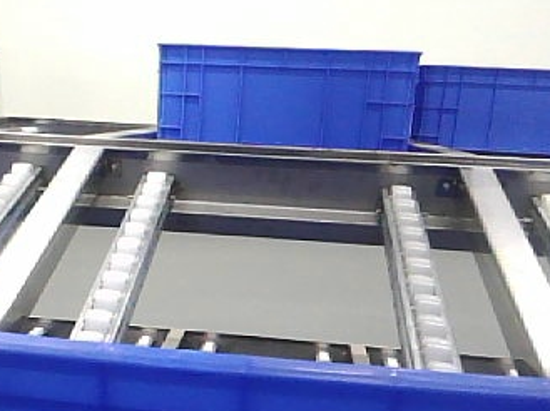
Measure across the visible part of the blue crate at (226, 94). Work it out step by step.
True span ≈ 37.0 cm
Edge pixels: (158, 93), (414, 101)
Span in pixels = √((414 − 158)² + (101 − 93)²) = 256 px
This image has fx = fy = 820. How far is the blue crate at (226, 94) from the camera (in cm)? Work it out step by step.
Distance from the camera = focal length × true span ÷ span in pixels = 820 × 37.0 ÷ 256 = 118.5 cm
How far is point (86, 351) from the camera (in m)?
0.385
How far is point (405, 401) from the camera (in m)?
0.366
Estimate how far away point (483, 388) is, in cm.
36.0
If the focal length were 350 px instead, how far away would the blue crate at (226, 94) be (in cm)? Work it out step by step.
Distance from the camera = focal length × true span ÷ span in pixels = 350 × 37.0 ÷ 256 = 50.6 cm
